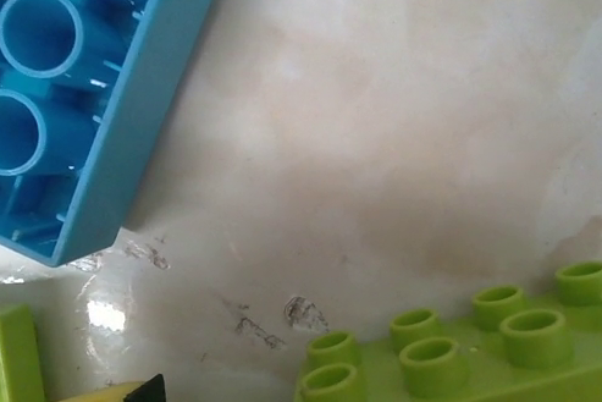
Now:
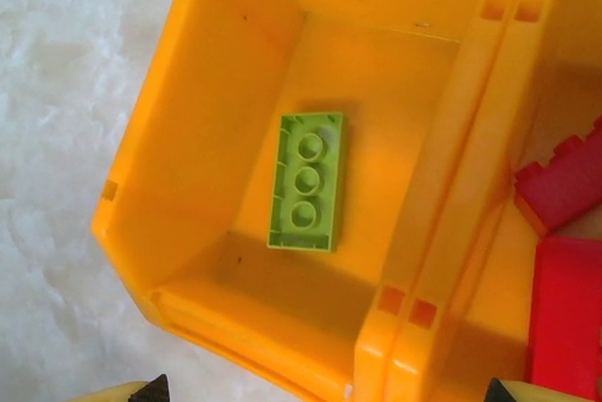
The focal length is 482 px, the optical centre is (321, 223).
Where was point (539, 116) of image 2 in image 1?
out of view
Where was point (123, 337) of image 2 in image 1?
out of view
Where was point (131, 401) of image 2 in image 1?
on the gripper
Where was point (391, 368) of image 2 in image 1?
out of view
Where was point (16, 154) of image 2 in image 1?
out of view
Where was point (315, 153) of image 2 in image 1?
out of view
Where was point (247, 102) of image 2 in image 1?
out of view
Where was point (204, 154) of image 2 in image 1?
out of view
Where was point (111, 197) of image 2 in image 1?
out of view
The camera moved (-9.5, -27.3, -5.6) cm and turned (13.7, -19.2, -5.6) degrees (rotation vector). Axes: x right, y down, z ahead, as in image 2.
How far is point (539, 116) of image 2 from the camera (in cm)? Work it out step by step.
Same point in image 1: out of view, so can't triangulate
Depth ≈ 19.8 cm
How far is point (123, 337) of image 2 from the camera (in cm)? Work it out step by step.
Same point in image 1: out of view, so can't triangulate
Depth ≈ 26.6 cm
